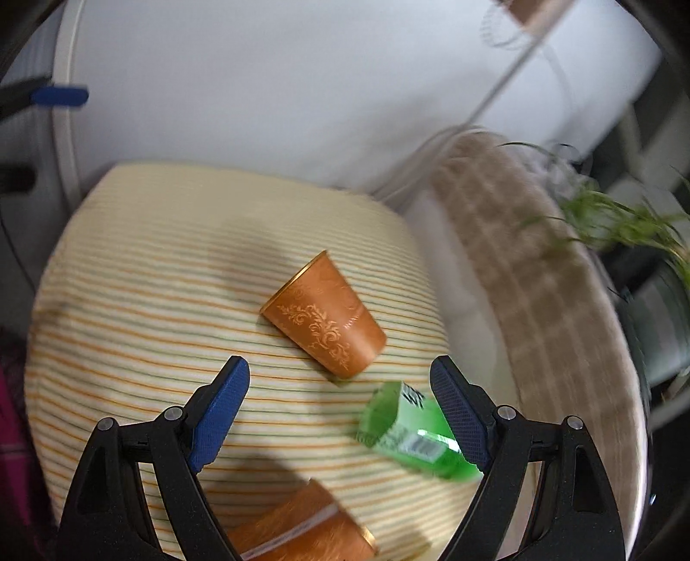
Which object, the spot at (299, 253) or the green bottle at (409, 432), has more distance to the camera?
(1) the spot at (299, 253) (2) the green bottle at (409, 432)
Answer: 1
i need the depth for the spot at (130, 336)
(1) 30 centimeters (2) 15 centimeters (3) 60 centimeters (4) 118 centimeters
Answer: 2
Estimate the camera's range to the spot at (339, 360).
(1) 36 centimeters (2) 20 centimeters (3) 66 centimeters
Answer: 2
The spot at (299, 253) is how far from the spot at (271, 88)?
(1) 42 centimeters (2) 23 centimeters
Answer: 2
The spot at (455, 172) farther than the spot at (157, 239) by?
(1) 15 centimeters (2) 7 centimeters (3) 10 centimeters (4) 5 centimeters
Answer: 1
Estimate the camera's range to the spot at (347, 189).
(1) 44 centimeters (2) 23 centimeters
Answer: 1
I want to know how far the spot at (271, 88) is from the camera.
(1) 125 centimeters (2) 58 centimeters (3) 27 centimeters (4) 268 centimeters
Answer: 3
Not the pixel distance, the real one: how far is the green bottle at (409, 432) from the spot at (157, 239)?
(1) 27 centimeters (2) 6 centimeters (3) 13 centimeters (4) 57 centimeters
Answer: 1
